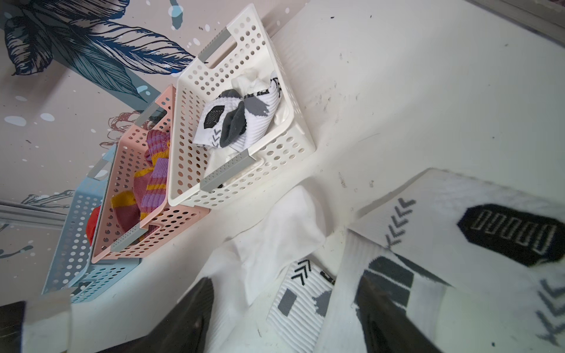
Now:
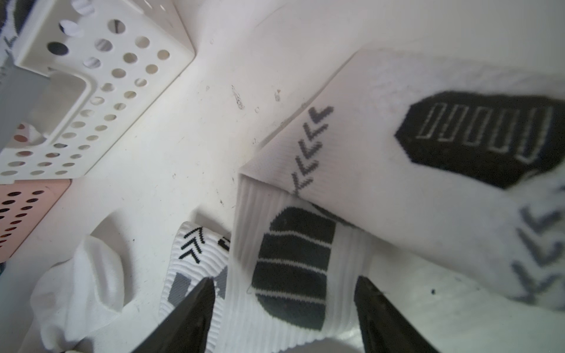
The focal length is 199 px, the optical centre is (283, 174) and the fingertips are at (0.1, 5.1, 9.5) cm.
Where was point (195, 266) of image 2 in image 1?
[300, 287]
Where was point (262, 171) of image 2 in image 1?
[364, 230]
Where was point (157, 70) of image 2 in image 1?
[294, 157]
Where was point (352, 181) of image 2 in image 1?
[428, 246]
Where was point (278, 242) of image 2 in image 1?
[373, 277]
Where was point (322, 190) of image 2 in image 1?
[407, 248]
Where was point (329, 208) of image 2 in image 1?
[413, 260]
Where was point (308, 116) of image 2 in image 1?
[398, 203]
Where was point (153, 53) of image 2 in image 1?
[297, 149]
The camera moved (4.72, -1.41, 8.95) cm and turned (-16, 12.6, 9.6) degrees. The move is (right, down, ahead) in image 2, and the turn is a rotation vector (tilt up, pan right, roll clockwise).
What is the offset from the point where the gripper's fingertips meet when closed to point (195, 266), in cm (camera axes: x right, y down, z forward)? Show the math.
Match in image 1: (300, 287)
Lens distortion: small
Corrected for the turn = (300, 287) rotated by (16, -12.6, -9.6) degrees = (269, 222)
Parallax in x = 269 - 195 = 74 px
Pixels from centre = 269 - 283 = -14 px
Depth = (focal length · move right - pixels from centre · move ahead) / parallax = (199 · 4.72 - (-14) · 8.95) / 74 = (939.28 - (-125.3)) / 74 = 1064.58 / 74 = 14.4 cm
Right of the camera ≈ -6.3 cm
Down from the camera ≈ 6.2 cm
Offset = (right, down, depth) - fingertips = (-6.3, 6.2, 14.4) - (0.1, 5.1, 9.5) = (-6.4, 1.1, 4.9) cm
Between the fingers? no
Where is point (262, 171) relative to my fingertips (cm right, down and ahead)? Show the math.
Match in image 1: (364, 230)
Lens distortion: small
Corrected for the turn = (364, 230) rotated by (16, -12.6, -9.6) degrees = (318, 162)
Parallax in x = 318 - 262 = 56 px
Pixels from centre = 318 - 283 = 35 px
Depth = (focal length · move right - pixels from centre · move ahead) / parallax = (199 · 4.72 - 35 · 8.95) / 56 = (939.28 - 313.25) / 56 = 626.03 / 56 = 11.2 cm
Right of the camera = (x - centre x) · depth / focal length = (262 - 283) · 11.2 / 199 = -1.2 cm
Down from the camera = (y - centre y) · depth / focal length = (171 - 174) · 11.2 / 199 = -0.2 cm
Offset = (right, down, depth) - fingertips = (-1.2, -0.2, 11.2) - (0.1, 5.1, 9.5) = (-1.3, -5.3, 1.7) cm
Between the fingers? no
